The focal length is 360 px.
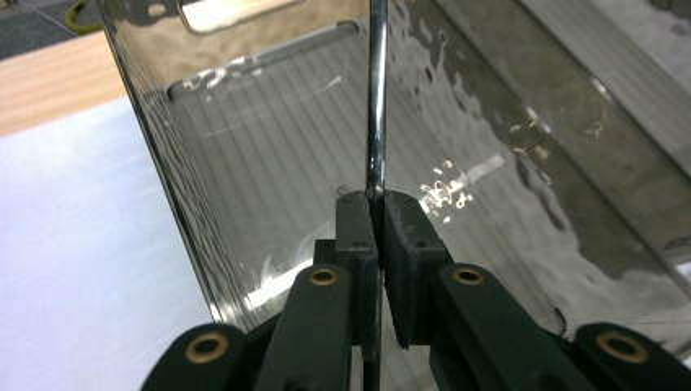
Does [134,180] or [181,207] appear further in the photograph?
[134,180]

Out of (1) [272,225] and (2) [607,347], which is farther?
(1) [272,225]

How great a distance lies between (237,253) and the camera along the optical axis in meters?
0.201

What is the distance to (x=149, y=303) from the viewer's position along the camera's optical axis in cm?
19.0

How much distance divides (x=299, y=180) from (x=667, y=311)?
18.3 cm

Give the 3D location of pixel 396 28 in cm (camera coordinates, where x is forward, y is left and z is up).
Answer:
(22.3, -3.3, 10.6)

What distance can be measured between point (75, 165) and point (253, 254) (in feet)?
0.428

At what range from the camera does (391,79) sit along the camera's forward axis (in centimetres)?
25.4

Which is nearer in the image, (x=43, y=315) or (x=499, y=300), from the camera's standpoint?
(x=499, y=300)

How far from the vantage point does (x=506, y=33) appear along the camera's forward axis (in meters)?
0.198

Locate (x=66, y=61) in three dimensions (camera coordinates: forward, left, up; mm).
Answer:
(276, 220, 106)

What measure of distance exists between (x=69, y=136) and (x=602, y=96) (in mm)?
307

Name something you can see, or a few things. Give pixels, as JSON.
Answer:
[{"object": "metal chopstick", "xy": [375, 98]}]

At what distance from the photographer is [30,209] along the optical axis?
0.686ft

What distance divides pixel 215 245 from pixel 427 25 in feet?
0.534

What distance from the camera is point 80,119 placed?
0.235 metres

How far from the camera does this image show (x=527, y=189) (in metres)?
0.177

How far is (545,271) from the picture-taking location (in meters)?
0.190
